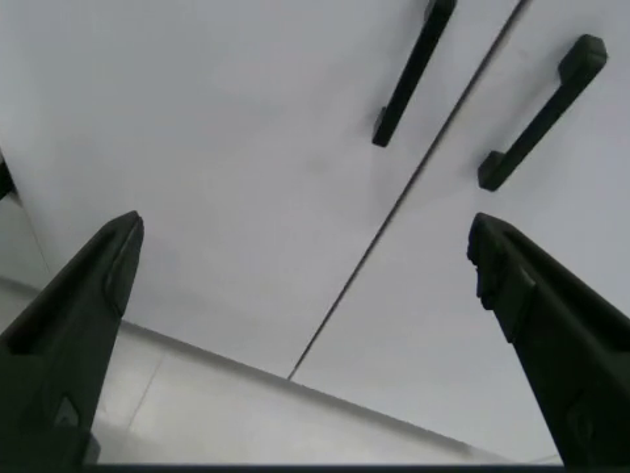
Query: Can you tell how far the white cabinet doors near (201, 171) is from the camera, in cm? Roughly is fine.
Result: about 37 cm
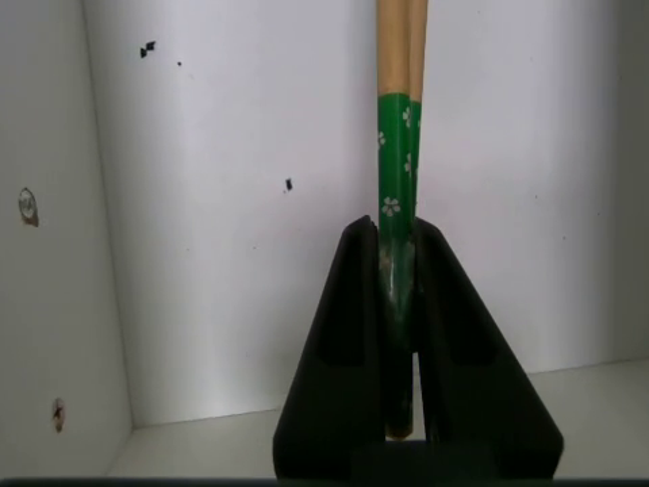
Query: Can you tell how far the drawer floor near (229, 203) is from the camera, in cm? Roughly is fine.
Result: about 20 cm
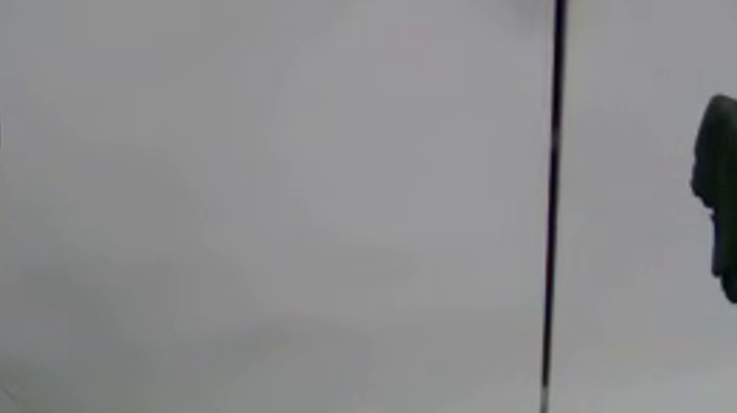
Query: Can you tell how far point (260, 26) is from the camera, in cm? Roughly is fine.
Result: about 36 cm
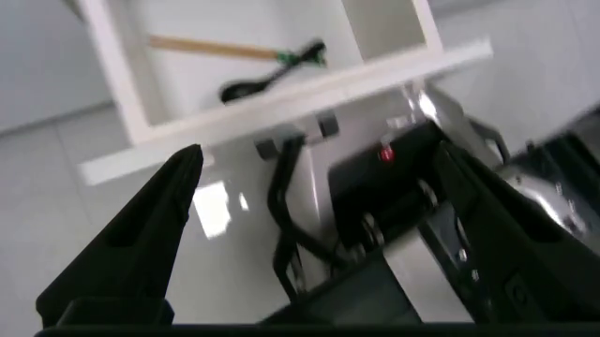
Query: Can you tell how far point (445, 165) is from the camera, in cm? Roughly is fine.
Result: about 12 cm
